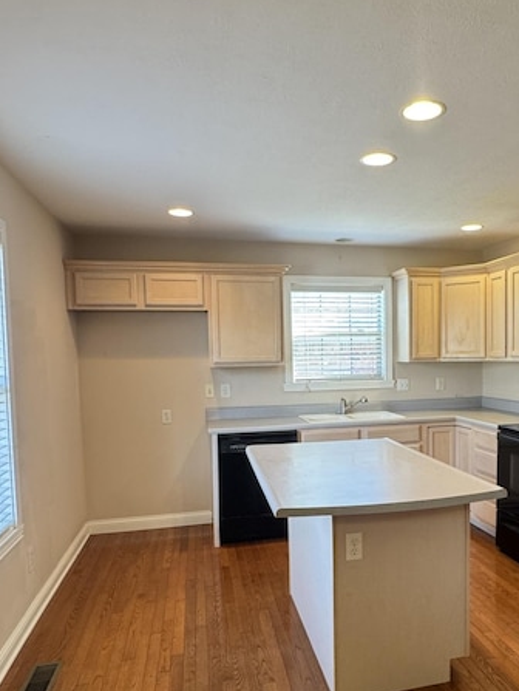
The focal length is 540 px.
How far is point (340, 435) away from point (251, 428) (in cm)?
76

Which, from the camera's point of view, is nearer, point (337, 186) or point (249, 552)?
point (337, 186)

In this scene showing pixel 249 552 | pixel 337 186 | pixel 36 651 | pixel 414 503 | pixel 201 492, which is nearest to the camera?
pixel 414 503

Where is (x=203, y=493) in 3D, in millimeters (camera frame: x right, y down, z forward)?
(-473, 1364, 4882)

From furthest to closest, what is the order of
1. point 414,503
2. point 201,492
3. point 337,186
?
point 201,492
point 337,186
point 414,503

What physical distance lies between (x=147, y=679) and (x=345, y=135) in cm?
273

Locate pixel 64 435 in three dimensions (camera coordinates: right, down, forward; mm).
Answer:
(-1392, 688, 4162)

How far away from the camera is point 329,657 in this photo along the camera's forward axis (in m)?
2.24

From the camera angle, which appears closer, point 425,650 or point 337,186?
point 425,650

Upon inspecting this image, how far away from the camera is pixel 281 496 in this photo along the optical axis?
7.10ft

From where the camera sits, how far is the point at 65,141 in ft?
9.29

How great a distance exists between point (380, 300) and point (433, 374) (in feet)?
2.99

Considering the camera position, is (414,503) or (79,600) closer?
(414,503)

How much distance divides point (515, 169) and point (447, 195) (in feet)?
1.80

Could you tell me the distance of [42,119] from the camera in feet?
8.51

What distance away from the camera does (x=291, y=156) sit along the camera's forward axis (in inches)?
115

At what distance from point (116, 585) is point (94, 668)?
101 centimetres

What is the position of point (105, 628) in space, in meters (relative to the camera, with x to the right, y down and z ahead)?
(-0.84, 1.60, 3.05)

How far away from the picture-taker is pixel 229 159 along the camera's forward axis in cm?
300

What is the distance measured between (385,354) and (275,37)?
371 centimetres

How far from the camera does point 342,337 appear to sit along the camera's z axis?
17.1ft

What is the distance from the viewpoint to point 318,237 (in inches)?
189

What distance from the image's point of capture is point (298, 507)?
2012 millimetres
